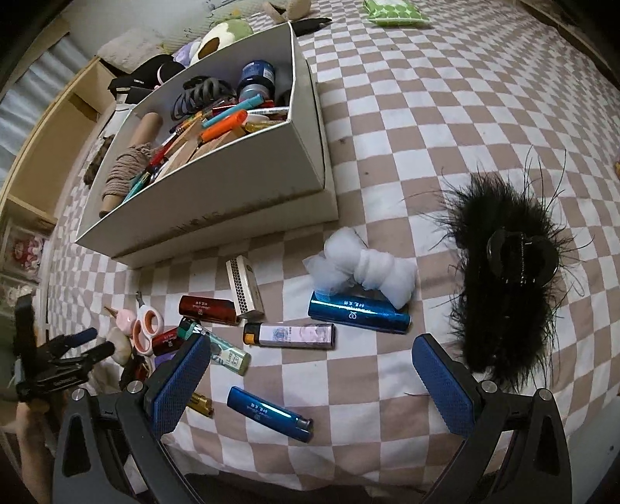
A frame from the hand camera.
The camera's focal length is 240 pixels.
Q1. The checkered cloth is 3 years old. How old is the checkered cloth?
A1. 3 years old

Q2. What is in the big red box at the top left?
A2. The big box is white, not red, and it holds pens and other small items.

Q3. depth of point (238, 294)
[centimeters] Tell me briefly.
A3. The camera sees point (238, 294) at a depth of 20.3 centimeters.

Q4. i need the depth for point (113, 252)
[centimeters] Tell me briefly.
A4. Measured from the camera, point (113, 252) is 23.3 centimeters away.

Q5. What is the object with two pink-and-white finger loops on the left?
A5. A pair of scissors

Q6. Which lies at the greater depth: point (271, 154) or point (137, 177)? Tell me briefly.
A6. Comparing point (137, 177) and point (271, 154), the more distant object is point (137, 177).

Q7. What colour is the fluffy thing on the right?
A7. The fluffy thing is black.

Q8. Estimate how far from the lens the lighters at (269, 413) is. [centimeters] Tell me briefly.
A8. The distance between the lens and the lighters at (269, 413) is 17.0 centimeters.

